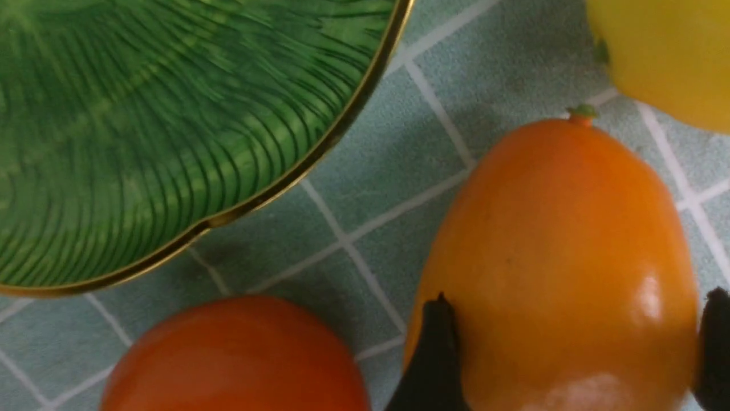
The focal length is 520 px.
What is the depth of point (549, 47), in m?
0.14
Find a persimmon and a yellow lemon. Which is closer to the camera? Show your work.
Persimmon: pixel (234, 360), depth: about 13.8 cm
Yellow lemon: pixel (667, 52), depth: about 10.2 cm
Compare the depths: 10.2 < 13.8
Answer: yellow lemon
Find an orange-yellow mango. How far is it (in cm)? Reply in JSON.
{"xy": [559, 257], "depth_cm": 10.6}
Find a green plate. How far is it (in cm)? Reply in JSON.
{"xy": [143, 131], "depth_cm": 16.7}
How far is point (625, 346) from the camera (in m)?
0.10
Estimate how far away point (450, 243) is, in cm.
12.1
